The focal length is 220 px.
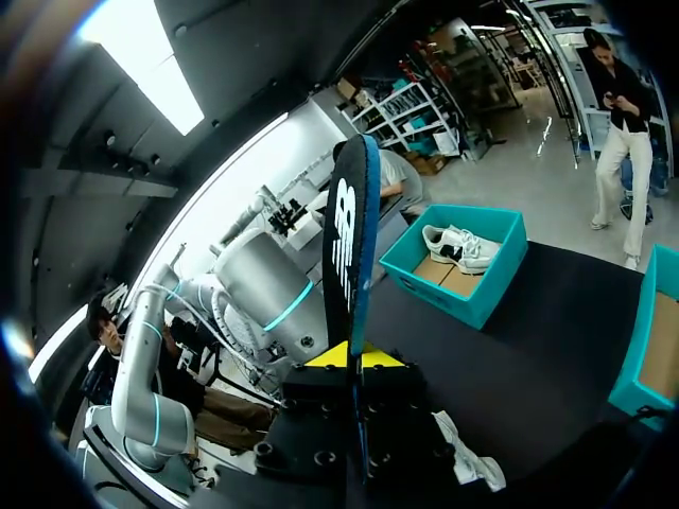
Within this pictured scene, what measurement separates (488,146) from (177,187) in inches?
227.67

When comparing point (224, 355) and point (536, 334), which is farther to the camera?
point (224, 355)

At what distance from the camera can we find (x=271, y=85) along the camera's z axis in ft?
11.045

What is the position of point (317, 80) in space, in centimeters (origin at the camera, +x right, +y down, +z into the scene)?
(-83.7, -393.8, 361.5)

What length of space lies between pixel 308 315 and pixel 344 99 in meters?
5.380

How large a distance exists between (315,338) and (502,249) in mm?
444

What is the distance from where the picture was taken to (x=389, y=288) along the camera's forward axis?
832 mm

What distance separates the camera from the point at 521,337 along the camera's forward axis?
0.389 m

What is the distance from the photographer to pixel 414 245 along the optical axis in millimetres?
777

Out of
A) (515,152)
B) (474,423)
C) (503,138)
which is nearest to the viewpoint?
(474,423)

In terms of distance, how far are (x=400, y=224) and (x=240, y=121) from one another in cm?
429.8

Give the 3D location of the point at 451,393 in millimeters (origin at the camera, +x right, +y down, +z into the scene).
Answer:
(220, 307, 414)

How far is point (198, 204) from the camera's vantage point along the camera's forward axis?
145.02 inches

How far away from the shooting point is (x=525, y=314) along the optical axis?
0.417m

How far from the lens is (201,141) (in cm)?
326.9

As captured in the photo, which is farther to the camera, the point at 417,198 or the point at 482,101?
the point at 482,101

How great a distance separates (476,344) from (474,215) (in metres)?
0.389

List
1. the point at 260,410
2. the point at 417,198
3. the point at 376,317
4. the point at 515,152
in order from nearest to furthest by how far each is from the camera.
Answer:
1. the point at 376,317
2. the point at 260,410
3. the point at 417,198
4. the point at 515,152

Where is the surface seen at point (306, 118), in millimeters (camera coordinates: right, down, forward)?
(-1097, -3128, 4073)

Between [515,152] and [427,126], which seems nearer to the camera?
[515,152]

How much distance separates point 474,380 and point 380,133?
475.7 centimetres

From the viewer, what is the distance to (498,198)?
191.0 cm

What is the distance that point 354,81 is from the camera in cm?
336.4
